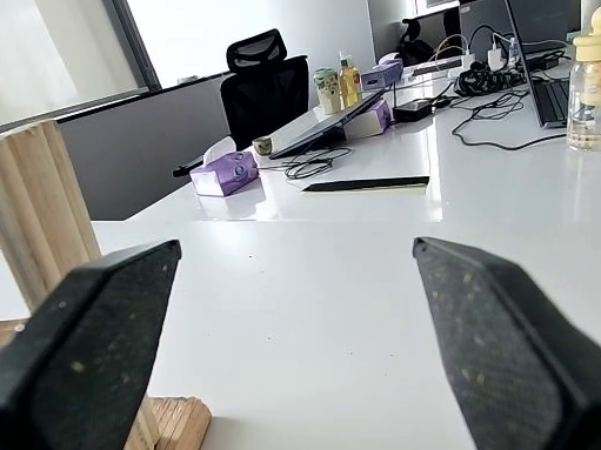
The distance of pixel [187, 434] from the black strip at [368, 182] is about 47 centimeters.
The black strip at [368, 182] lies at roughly 61 centimeters from the camera.
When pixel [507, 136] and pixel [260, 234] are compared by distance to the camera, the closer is pixel [260, 234].
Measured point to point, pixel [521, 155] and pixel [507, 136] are 10 centimeters apart.
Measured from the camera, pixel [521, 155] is 56 centimeters away.
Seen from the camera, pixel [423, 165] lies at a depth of 63 centimeters.
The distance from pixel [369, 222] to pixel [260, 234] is 17 centimeters.
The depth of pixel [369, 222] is 49 centimeters.
